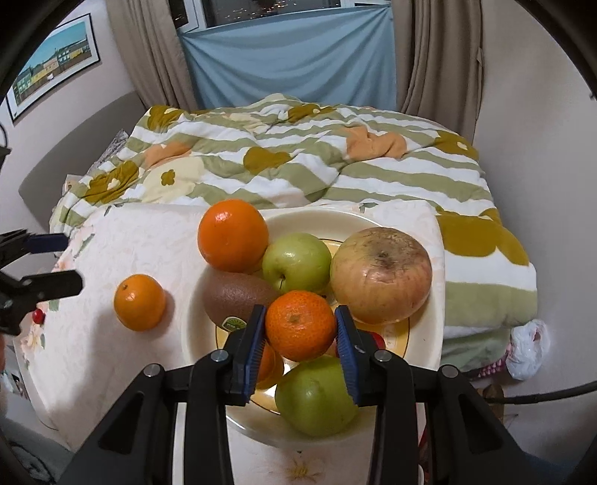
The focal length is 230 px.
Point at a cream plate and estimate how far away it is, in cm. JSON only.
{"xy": [421, 336], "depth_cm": 14.4}
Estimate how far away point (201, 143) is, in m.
0.801
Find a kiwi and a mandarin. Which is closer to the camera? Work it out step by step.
Kiwi: pixel (235, 297), depth: about 14.6 cm
Mandarin: pixel (300, 325), depth: about 10.0 cm
Compare the depths: 10.0 < 14.6
Closer to the camera: mandarin
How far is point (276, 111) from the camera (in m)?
0.906
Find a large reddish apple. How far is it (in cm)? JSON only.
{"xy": [380, 276], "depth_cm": 12.6}
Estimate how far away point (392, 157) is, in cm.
64.4
